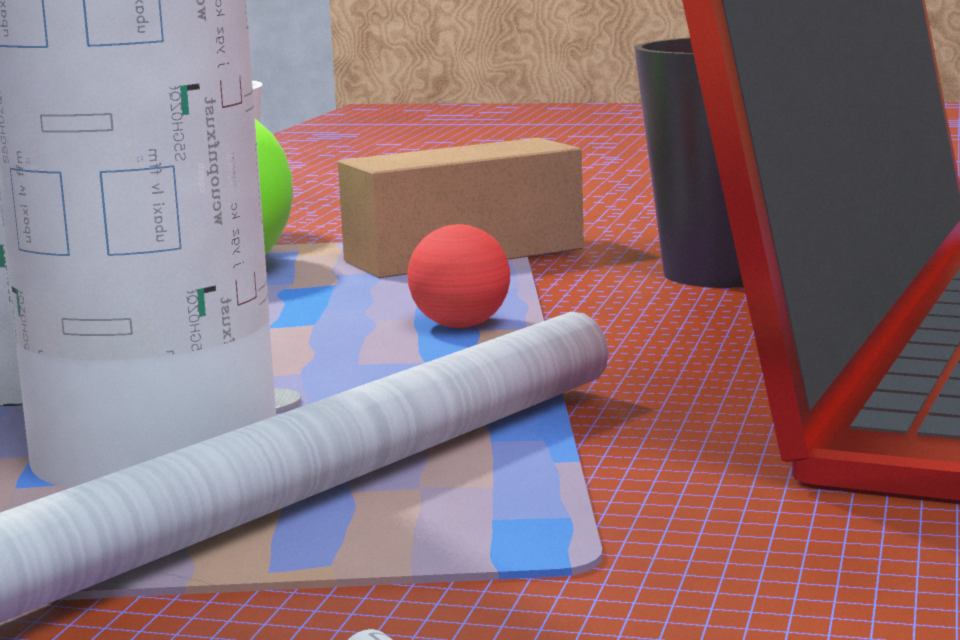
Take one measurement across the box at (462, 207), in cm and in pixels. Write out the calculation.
Actual size ≈ 11.1 cm
Endpoints: (341, 221), (582, 194)
Size in pixels = √((582 - 341)² + (221 - 194)²) = 243 px
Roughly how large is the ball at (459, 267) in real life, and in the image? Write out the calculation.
Actual size ≈ 3.9 cm
Endpoints: (459, 225), (459, 327)
Size in pixels = 327 - 225 = 102 px
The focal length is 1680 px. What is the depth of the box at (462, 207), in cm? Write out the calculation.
Depth = focal length · actual size / size in pixels = 1680 · 11.1 / 243 = 76.7 cm
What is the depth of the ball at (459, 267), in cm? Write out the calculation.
Depth = focal length · actual size / size in pixels = 1680 · 3.9 / 102 = 64.2 cm
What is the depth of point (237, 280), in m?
0.49
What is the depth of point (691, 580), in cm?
41.4
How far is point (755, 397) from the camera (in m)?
0.56
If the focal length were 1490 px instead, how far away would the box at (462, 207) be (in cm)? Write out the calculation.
Depth = focal length · actual size / size in pixels = 1490 · 11.1 / 243 = 68.1 cm
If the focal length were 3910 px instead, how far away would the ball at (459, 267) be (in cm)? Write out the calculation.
Depth = focal length · actual size / size in pixels = 3910 · 3.9 / 102 = 149.5 cm
